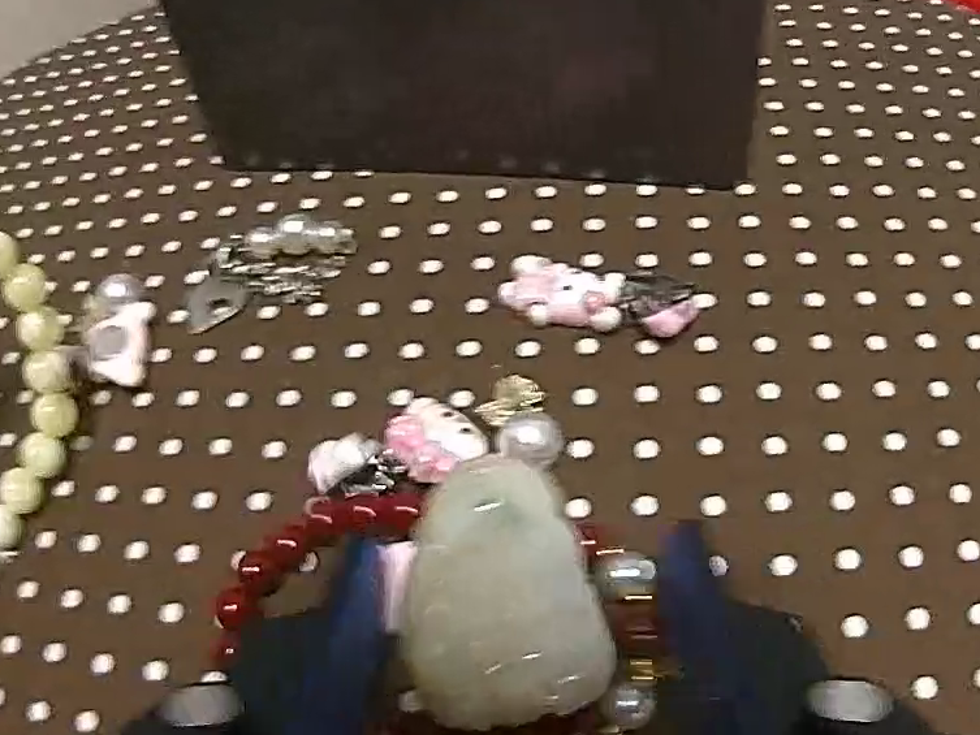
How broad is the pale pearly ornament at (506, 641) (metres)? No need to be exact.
0.03 metres
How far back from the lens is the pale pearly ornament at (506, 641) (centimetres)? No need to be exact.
10 centimetres
